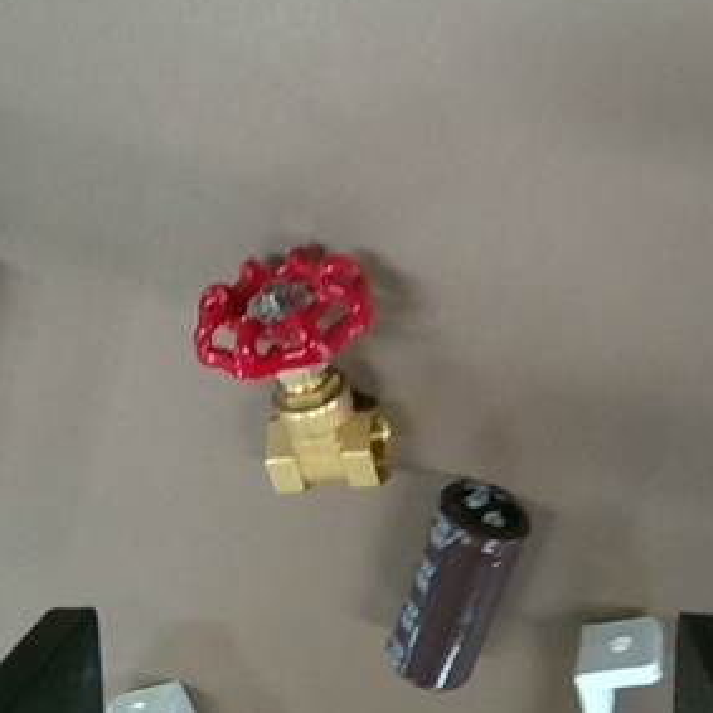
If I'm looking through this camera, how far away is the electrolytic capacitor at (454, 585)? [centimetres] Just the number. 29.4
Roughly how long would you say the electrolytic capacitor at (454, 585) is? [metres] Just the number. 0.068
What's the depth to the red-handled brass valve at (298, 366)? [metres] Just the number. 0.258
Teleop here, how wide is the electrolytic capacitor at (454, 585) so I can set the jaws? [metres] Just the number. 0.027
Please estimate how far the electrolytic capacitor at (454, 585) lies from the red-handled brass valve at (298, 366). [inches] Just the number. 3.5
